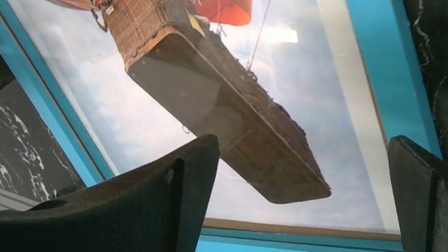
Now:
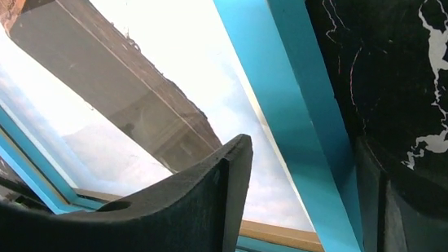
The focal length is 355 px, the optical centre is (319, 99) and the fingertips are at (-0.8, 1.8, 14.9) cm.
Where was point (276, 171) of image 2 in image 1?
[361, 178]
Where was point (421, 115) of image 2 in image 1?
out of view
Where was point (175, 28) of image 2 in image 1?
[295, 62]
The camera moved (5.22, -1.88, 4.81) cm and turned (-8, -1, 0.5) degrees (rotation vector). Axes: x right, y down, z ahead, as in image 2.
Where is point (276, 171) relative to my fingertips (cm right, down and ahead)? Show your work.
Same point in image 1: (361, 178)
Lens distortion: small
Corrected for the turn = (361, 178) rotated by (8, 1, -0.5) degrees = (367, 127)
Shift in x = 367 - 276 = 91 px
Pixels from centre = 367 - 319 = 48 px
Depth = (focal length × move right - pixels from centre × move ahead) / shift = (355 × 5.22 - 48 × 4.81) / 91 = (1853.1 - 230.88) / 91 = 1622.22 / 91 = 17.8 cm
Right of the camera = (x - centre x) × depth / focal length = (276 - 319) × 17.8 / 355 = -2.2 cm
Down from the camera = (y - centre y) × depth / focal length = (171 - 99) × 17.8 / 355 = 3.6 cm
Offset = (right, down, depth) - fingertips = (-2.2, 3.6, 17.8) - (-0.8, 1.8, 14.9) = (-1.4, 1.8, 2.9) cm
Between the fingers? no
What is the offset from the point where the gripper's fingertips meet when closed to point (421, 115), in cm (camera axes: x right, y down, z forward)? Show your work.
Same point in image 1: out of view, so can't triangulate
Estimated depth ≈ 13.1 cm
Right of the camera = (x - centre x) × depth / focal length = (421 - 319) × 13.1 / 355 = 3.8 cm
Down from the camera = (y - centre y) × depth / focal length = (115 - 99) × 13.1 / 355 = 0.6 cm
Offset = (right, down, depth) - fingertips = (3.8, 0.6, 13.1) - (-0.8, 1.8, 14.9) = (4.6, -1.2, -1.8) cm
Between the fingers? no
